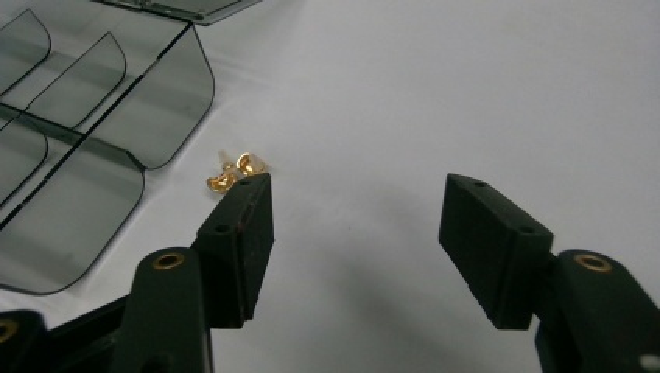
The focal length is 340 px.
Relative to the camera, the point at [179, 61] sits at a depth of 5.8 inches.
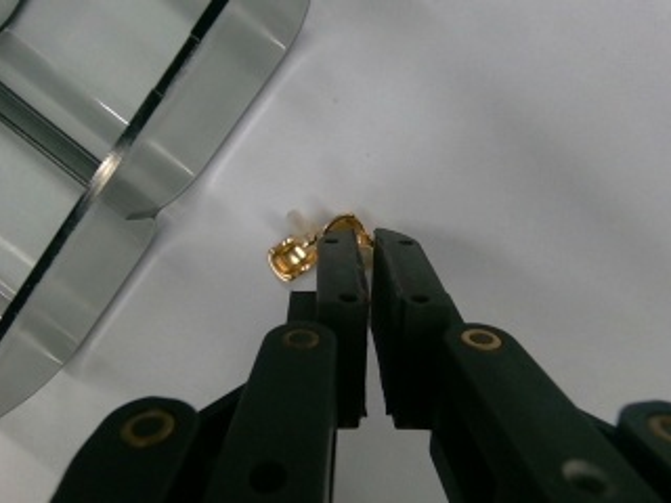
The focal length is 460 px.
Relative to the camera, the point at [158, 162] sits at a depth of 4.4 inches.
